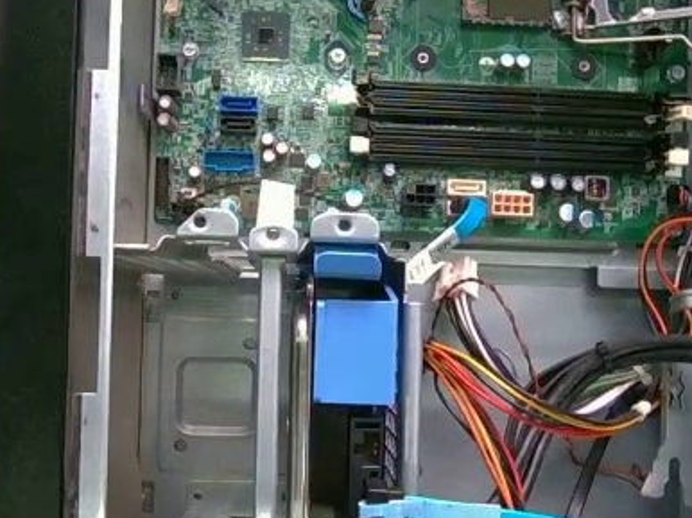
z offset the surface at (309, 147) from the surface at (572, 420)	6.3cm
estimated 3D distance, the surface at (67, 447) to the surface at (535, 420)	17.8cm
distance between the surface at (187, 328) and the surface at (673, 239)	23.3cm
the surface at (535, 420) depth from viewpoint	27.2cm
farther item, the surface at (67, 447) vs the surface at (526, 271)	the surface at (526, 271)
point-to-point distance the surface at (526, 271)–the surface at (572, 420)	9.4cm
